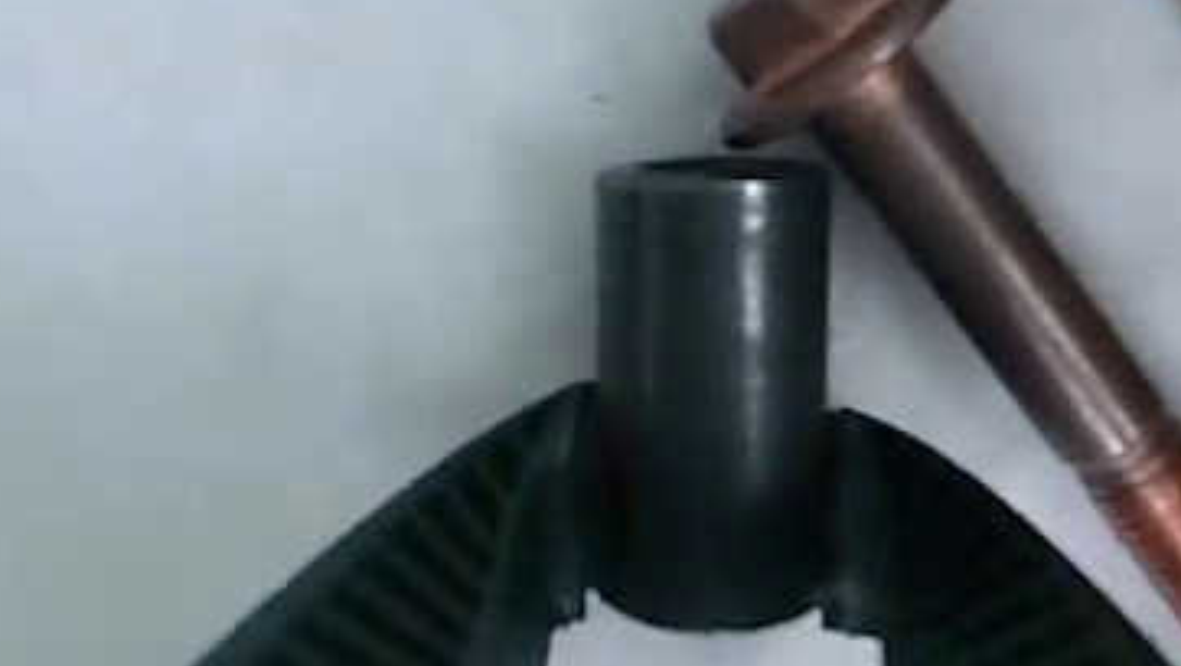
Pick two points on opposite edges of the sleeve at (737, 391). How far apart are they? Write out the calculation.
Actual size ≈ 1.7 cm
Endpoints: (598, 391), (827, 391)
Size in the image = 827 - 598 = 229 px
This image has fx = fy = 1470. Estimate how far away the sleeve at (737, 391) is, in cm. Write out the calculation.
Depth = focal length · actual size / size in the image = 1470 · 1.7 / 229 = 10.9 cm
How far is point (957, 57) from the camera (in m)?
0.114
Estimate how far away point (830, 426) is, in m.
0.116
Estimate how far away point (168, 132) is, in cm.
11.3
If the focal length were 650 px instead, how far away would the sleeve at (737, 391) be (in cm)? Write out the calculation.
Depth = focal length · actual size / size in the image = 650 · 1.7 / 229 = 4.8 cm
